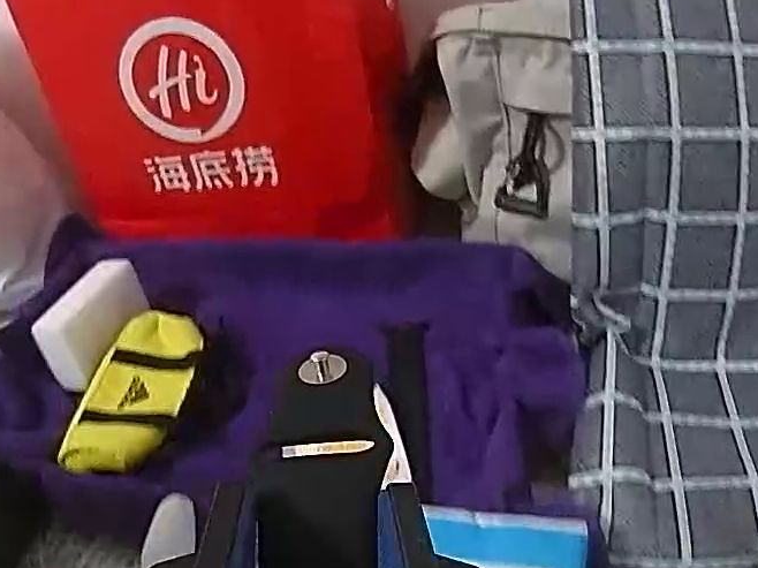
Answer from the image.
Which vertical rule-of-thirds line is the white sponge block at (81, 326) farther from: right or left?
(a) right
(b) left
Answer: a
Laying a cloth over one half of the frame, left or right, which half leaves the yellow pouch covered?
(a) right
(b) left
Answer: b
